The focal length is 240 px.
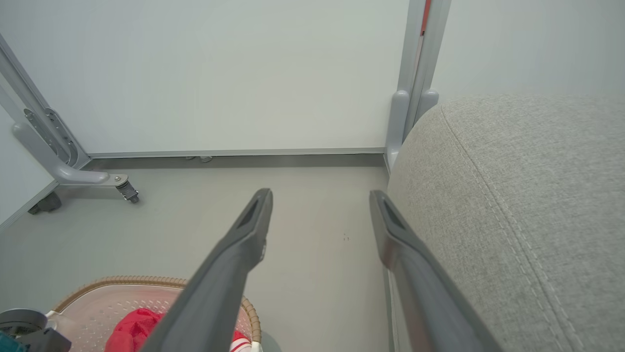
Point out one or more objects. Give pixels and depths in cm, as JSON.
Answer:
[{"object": "caster", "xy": [127, 191], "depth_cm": 63.7}, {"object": "pale wall panel", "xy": [243, 73], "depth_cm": 56.1}]

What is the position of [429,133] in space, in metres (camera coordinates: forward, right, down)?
(0.285, 0.138, -0.050)

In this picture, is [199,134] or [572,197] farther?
[199,134]

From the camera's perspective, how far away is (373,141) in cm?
65.5

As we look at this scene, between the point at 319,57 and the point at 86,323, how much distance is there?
617 millimetres

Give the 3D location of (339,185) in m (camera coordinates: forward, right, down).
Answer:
(0.662, 0.075, 0.027)

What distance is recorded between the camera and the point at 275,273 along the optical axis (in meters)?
0.483

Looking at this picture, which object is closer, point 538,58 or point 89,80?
point 538,58

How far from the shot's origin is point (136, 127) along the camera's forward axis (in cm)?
67.1

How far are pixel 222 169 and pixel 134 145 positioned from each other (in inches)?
10.38

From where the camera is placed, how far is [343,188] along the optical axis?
65.2 cm

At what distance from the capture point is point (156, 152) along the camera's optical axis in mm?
724

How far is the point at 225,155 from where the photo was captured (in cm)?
71.4

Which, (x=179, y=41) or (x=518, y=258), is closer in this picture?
(x=518, y=258)

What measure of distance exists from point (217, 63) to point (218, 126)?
16.6 centimetres

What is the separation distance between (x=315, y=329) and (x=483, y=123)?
38.8cm

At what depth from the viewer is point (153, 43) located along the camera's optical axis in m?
0.528

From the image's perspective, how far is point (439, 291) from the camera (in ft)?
0.203
